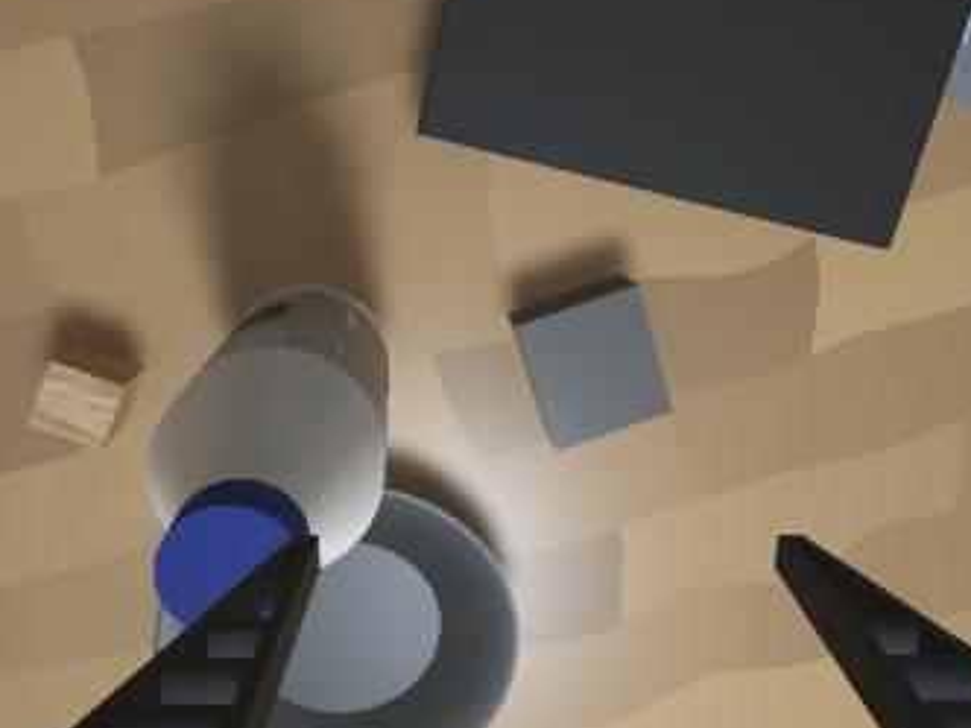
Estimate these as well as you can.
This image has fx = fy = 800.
Of the bottle and the block @ (592, 361), the one with less distance to the fingertips is the bottle.
In the wrist camera view, aligning the jaws with the plate @ (387, 662) takes a move of 4.9cm left and 17.2cm down.
Measured from the camera, the box @ (691, 36) is 27.8cm away.
The block @ (86, 396) lies ahead of the gripper tips, along the gripper axis, by 17.6cm.
The sideways correction needed to align the end effector with the box @ (691, 36) is 6.5cm right.
The left-right offset of the spot at pixel (358, 62) with respect to the end effector is 5.3cm left.
